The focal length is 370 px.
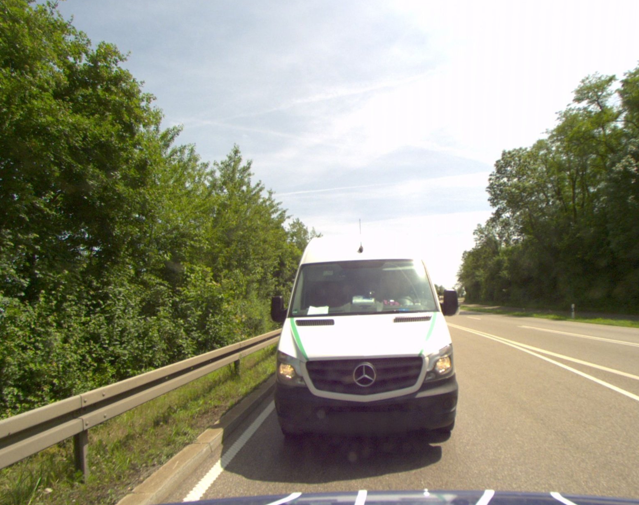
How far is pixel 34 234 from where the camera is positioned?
22.6ft

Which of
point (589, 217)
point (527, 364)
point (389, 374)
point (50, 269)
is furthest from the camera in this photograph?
point (589, 217)

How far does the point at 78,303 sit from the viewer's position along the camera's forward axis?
7.08 m

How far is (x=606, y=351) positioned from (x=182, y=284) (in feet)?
39.6

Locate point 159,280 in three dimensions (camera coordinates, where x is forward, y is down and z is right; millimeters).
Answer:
(10964, 847, -4304)

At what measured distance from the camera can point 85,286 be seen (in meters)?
7.58

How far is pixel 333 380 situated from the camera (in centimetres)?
338

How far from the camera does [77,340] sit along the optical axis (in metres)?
6.73

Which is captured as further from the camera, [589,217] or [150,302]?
[589,217]

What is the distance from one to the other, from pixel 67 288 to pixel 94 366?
138 cm

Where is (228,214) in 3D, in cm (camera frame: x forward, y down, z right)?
(1268, -111, -277)

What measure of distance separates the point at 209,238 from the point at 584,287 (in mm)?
35483

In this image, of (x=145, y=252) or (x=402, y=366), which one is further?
(x=145, y=252)

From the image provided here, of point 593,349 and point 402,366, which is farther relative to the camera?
point 593,349

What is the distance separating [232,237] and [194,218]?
15.6 ft

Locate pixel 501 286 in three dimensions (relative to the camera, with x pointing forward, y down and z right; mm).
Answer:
(60555, 5860, 31395)

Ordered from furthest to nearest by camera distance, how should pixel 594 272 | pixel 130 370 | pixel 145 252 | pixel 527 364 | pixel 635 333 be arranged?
pixel 594 272 > pixel 635 333 > pixel 145 252 > pixel 527 364 > pixel 130 370

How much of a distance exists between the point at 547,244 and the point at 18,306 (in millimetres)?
44904

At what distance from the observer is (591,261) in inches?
1235

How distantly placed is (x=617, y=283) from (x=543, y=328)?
18.9 metres

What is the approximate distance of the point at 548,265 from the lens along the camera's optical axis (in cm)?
4343

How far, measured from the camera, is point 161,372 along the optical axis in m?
9.28

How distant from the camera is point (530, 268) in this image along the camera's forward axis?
4785cm
